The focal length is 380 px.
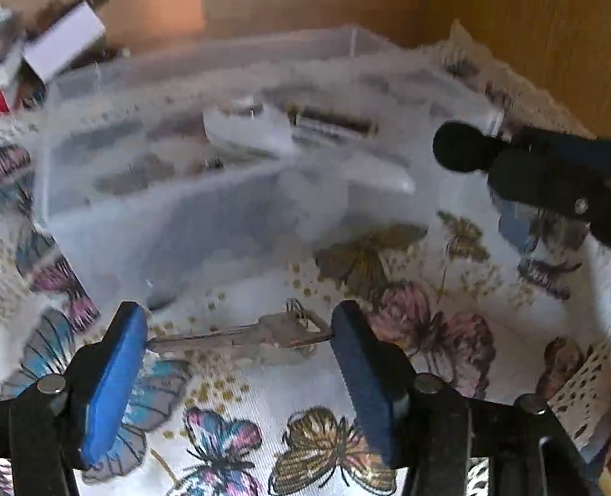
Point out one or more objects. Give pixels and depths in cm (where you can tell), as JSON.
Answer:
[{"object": "key", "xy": [241, 337]}, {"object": "butterfly cloth", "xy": [222, 433], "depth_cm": 14.5}]

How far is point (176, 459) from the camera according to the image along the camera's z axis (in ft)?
0.440

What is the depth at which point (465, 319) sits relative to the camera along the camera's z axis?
0.195 metres

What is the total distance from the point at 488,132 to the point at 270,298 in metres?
0.164

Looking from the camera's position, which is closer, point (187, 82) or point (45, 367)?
point (45, 367)

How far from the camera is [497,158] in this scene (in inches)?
4.95

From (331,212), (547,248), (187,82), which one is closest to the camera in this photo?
(331,212)

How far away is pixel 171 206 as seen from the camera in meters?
0.138

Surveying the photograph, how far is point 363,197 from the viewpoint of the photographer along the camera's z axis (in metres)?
0.246

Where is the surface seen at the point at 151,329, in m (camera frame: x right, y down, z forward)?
(-0.072, 0.040, 0.170)

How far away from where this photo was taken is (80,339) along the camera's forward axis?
0.521 feet

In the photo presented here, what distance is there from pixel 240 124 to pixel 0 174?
0.628 feet

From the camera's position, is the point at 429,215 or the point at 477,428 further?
the point at 429,215

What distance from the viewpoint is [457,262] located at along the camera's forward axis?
0.220 metres

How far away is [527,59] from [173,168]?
15.62 inches

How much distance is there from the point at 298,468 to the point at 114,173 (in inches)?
8.74

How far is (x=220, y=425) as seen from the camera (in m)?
0.147

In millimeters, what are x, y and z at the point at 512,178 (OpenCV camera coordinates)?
(76, -23, 122)
